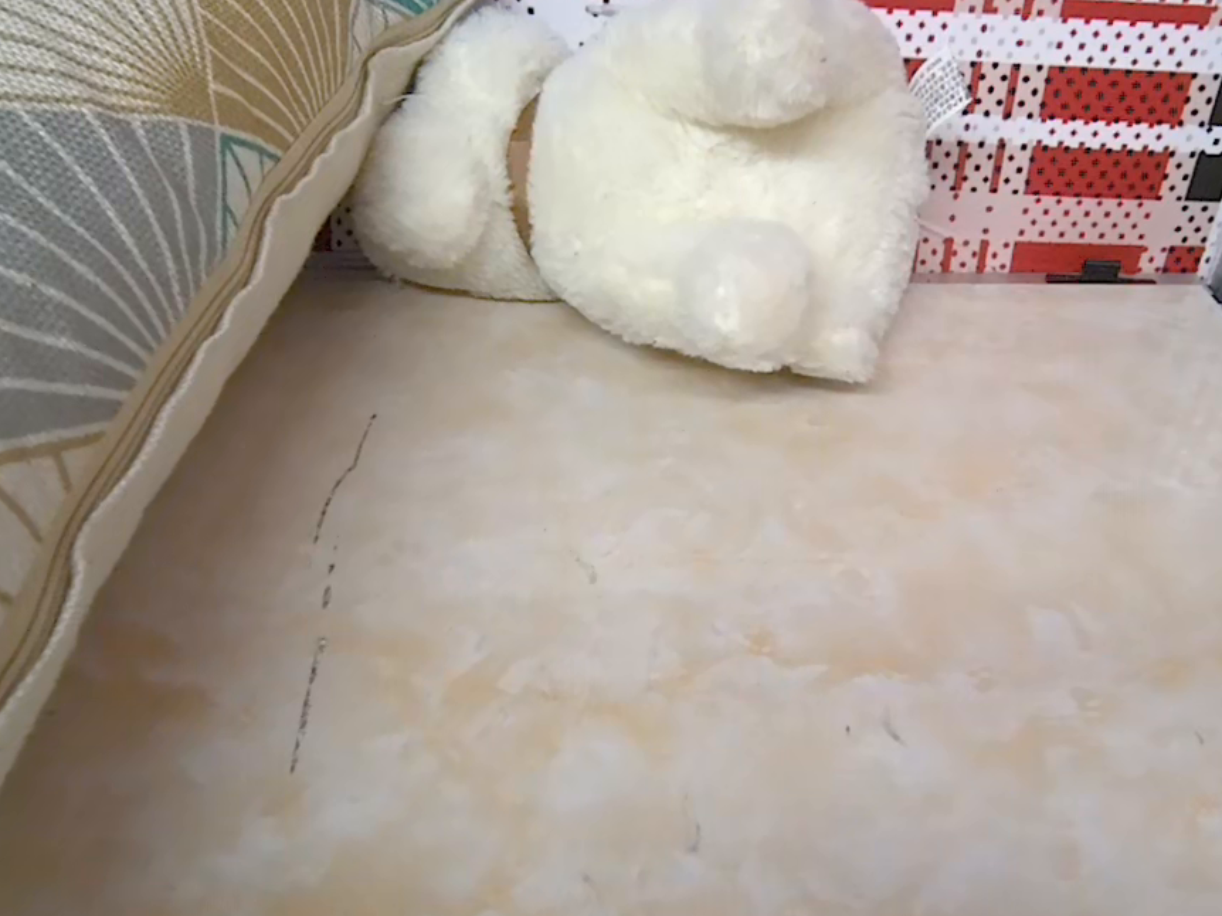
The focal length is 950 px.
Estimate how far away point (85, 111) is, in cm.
21.2
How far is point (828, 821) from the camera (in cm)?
23.6
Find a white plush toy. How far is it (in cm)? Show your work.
Position in the image: (688, 176)
Endpoints: (420, 71), (918, 204)
Size in the image = sqrt((918 - 420)^2 + (204 - 71)^2) = 515 px
Actual size ≈ 19.9 cm
Distance from the camera = focal length * actual size / size in the image = 950 * 19.9 / 515 = 36.7 cm
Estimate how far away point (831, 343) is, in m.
0.347
